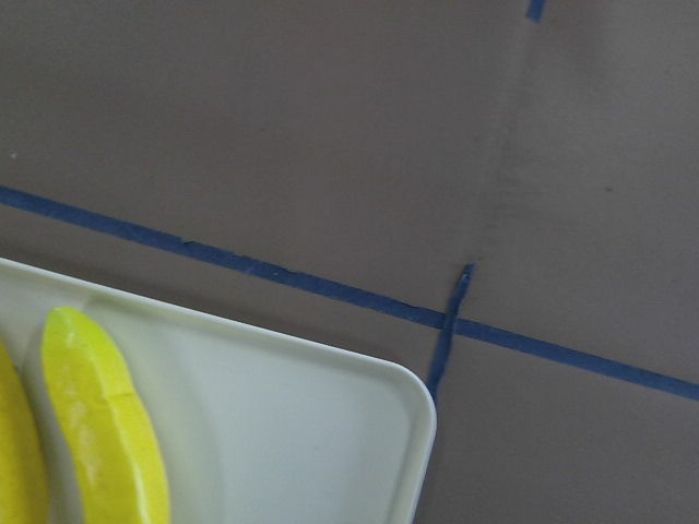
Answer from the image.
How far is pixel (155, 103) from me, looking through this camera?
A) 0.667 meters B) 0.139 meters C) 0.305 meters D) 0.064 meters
C) 0.305 meters

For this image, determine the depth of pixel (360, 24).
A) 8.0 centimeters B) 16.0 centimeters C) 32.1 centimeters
C) 32.1 centimeters

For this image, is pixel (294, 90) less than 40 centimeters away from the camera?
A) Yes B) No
A) Yes

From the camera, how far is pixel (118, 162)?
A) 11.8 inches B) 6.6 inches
A) 11.8 inches

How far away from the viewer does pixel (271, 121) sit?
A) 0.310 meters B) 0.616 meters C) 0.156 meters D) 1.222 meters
A) 0.310 meters

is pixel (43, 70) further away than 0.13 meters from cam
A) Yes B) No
A) Yes

